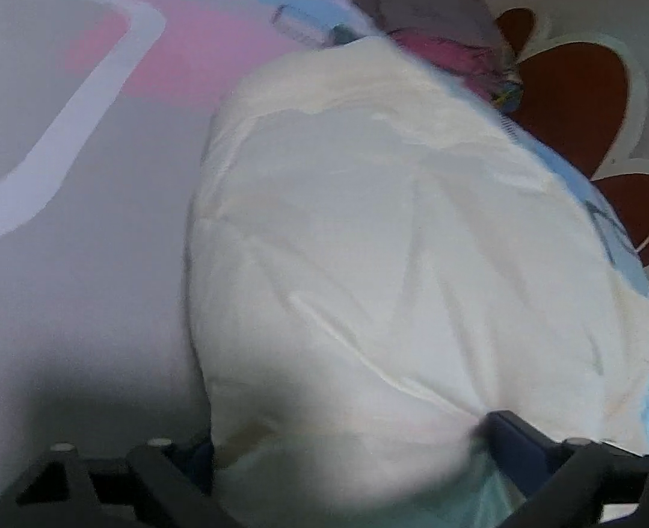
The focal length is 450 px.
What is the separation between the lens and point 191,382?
0.133 m

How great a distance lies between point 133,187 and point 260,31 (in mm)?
194

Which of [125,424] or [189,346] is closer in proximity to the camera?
[125,424]

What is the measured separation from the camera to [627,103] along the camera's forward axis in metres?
1.122

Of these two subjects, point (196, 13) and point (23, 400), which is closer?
point (23, 400)

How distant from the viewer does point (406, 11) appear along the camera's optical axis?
1320 mm

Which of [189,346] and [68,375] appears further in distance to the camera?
[189,346]

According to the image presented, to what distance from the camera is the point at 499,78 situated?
1325mm

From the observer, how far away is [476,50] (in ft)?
4.198

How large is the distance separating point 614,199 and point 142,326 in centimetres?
133.8

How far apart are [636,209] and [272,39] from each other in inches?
46.39

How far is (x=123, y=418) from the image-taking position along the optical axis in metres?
0.113

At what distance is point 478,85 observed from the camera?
1.320 metres

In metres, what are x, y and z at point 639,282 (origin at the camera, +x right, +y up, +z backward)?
(0.601, -0.021, -0.699)

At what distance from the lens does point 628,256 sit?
75.2 cm

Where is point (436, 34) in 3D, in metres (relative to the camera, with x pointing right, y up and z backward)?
(0.335, 0.746, -1.258)

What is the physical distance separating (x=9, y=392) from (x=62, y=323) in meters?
0.027

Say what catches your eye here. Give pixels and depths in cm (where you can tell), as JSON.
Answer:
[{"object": "cream quilted garment", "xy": [412, 267]}, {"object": "petal-shaped headboard", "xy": [581, 86], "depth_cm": 127.8}, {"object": "bed", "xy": [21, 267]}]
